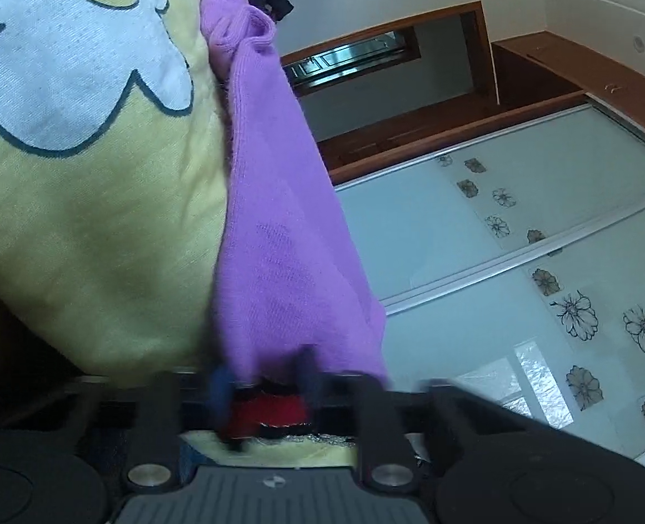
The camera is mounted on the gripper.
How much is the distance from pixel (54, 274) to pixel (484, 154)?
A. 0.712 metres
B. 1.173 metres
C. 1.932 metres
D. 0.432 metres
C
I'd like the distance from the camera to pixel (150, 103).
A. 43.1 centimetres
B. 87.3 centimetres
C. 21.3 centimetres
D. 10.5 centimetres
D
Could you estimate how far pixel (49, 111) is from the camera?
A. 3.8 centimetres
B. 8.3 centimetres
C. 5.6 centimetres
B
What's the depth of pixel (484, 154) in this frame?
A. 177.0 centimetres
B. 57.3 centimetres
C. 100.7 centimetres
A
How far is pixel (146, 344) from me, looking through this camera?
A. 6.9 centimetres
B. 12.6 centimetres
B
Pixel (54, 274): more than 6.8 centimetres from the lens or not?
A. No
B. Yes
B
